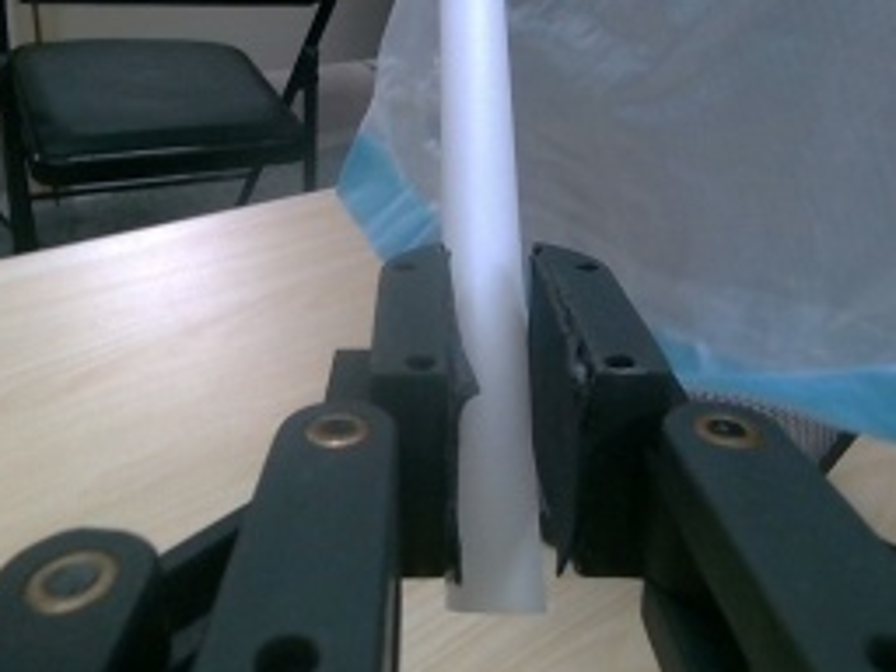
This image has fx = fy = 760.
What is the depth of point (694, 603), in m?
0.071
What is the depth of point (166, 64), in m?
1.249
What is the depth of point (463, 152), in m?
0.129
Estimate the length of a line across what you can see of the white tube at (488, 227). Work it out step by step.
Physical span ≈ 1.2 cm
Opposite edges: (442, 228), (516, 227)
Apparent span = sqrt((516 - 442)^2 + (228 - 227)^2) = 74 px
